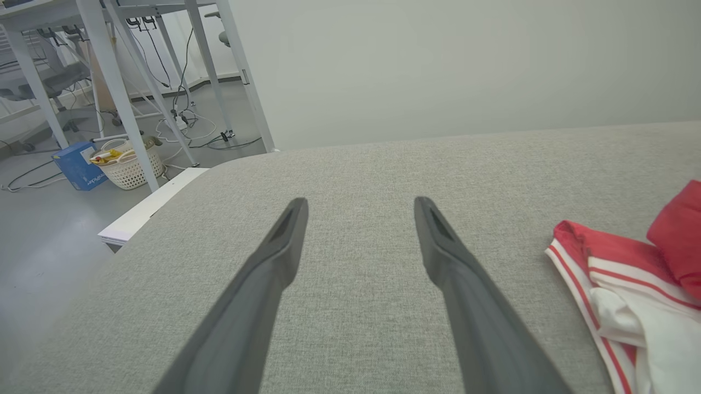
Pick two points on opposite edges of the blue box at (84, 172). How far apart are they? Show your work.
Real size ~ 23.8 cm
Endpoints: (70, 145), (92, 188)
Size in the image = sqrt((92 - 70)**2 + (188 - 145)**2) = 48 px
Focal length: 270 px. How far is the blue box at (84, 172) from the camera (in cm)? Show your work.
Depth = focal length * real size / size in the image = 270 * 23.8 / 48 = 133.9 cm
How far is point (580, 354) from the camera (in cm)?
15.6
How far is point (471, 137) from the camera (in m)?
0.41
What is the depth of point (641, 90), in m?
0.54
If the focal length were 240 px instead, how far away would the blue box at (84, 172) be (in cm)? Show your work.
Depth = focal length * real size / size in the image = 240 * 23.8 / 48 = 119.0 cm
